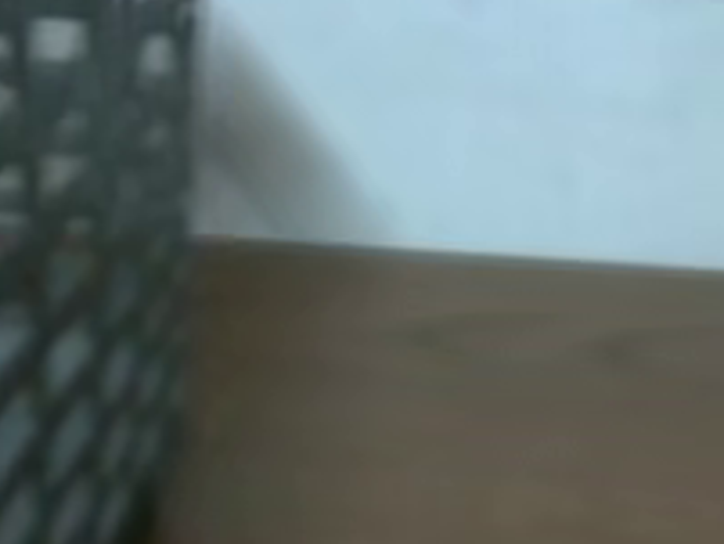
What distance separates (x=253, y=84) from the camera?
1.938 feet

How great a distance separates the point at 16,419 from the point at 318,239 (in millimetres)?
381

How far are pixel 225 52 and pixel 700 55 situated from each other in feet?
0.744

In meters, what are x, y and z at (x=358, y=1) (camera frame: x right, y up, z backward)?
(0.000, 0.124, -0.569)

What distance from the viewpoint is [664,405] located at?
0.478 m

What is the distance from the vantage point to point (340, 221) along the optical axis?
0.615 metres

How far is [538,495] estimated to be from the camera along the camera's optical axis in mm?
421

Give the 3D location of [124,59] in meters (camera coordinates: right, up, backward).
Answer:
(-0.054, 0.048, -0.286)

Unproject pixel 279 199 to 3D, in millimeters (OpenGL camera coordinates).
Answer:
(-40, 35, -614)

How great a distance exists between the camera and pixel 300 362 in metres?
0.510

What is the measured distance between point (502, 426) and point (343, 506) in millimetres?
82

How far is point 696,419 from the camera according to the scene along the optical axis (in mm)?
469

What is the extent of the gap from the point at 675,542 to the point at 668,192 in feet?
0.797

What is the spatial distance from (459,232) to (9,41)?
0.413 metres

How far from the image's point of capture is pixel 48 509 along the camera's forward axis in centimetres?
27.7

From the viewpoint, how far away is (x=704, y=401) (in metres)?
0.481

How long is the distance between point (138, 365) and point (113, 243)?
56mm

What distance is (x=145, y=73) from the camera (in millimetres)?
306
